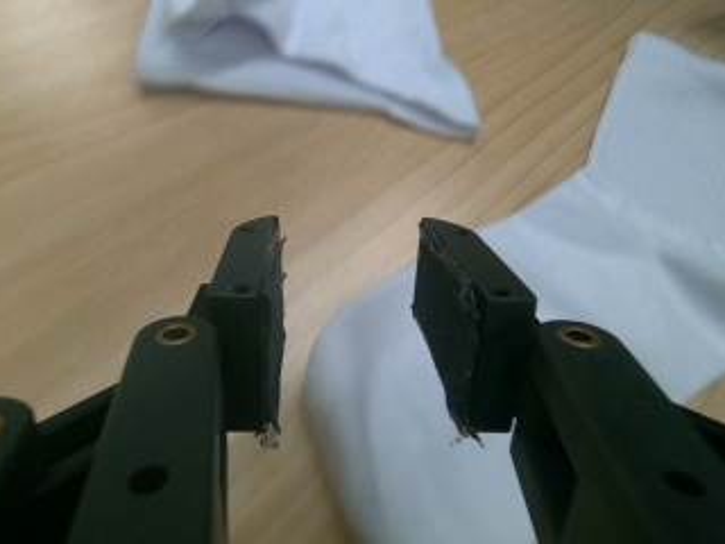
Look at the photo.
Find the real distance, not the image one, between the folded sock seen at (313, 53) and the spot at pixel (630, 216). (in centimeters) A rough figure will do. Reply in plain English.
In the real scene, the folded sock seen at (313, 53) and the spot at pixel (630, 216) are separated by 14 centimeters, point to point.
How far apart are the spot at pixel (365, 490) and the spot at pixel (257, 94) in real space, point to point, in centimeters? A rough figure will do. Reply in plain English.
From the spot at pixel (365, 490) to the spot at pixel (257, 94) it is 15 centimeters.
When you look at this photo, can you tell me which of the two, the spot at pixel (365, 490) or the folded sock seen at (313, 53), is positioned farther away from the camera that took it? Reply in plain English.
Out of the spot at pixel (365, 490) and the folded sock seen at (313, 53), the one further from the camera is the folded sock seen at (313, 53).
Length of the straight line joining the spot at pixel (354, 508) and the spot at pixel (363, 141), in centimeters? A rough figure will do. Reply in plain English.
As the crow flies, the spot at pixel (354, 508) to the spot at pixel (363, 141) is 13 centimeters.
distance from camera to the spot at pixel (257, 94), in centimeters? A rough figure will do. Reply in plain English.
The camera is separated from the spot at pixel (257, 94) by 19 centimeters.
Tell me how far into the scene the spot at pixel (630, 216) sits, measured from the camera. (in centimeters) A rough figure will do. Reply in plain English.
The range from the camera to the spot at pixel (630, 216) is 20 centimeters.
